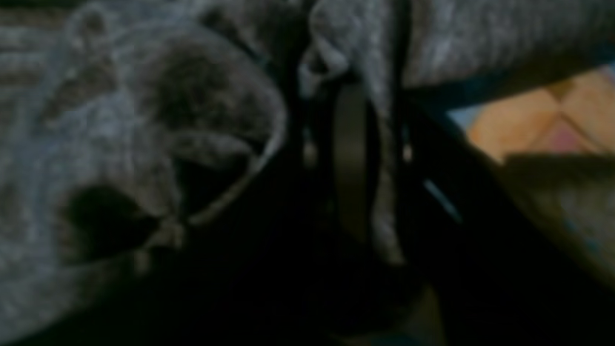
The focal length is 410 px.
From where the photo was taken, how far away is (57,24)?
131mm

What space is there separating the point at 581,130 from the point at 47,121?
0.510ft

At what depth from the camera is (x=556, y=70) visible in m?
0.106

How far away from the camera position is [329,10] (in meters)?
0.102

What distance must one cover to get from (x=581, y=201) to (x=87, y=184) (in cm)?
13.7

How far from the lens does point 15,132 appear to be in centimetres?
13.4

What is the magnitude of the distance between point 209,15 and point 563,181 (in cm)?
10.9

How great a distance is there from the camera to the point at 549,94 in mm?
107

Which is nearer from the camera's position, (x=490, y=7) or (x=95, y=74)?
(x=490, y=7)

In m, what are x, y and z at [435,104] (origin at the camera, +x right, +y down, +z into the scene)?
(0.036, -0.019, 0.108)

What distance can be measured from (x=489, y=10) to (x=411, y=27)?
20 mm

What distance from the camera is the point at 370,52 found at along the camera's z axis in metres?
0.097

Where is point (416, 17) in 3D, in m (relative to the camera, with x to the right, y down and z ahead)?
(0.028, -0.040, 0.098)

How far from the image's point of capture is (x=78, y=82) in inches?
4.94

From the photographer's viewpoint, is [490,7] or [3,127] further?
[3,127]

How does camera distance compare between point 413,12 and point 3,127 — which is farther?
point 3,127

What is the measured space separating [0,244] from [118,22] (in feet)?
0.241

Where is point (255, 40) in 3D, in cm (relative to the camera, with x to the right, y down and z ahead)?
(-1.4, -3.6, 11.0)

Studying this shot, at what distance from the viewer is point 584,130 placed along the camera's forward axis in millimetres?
106

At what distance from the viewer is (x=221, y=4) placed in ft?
0.371
